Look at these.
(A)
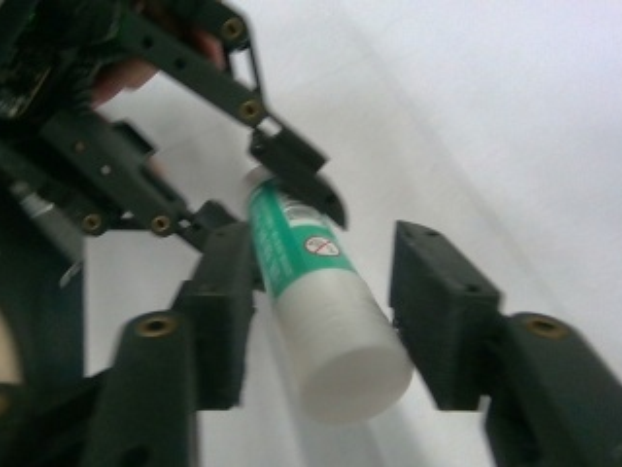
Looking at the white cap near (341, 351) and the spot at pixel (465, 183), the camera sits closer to the white cap near (341, 351).
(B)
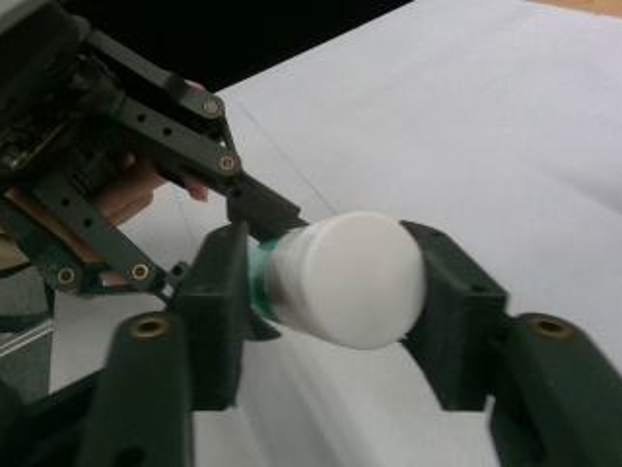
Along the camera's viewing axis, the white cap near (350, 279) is 8.3 centimeters out.
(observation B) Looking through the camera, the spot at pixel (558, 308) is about 19.6 centimeters away.
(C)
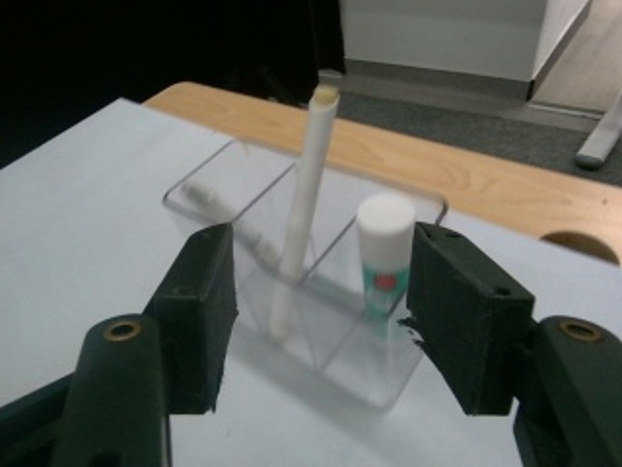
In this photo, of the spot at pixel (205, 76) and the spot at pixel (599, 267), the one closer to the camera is the spot at pixel (599, 267).
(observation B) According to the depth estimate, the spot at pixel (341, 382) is 19.7 centimeters from the camera.
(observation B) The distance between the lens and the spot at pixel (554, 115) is 29.4 centimeters.
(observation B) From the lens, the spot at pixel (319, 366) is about 20.5 centimeters away.
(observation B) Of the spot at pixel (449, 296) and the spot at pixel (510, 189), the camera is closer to the spot at pixel (449, 296).
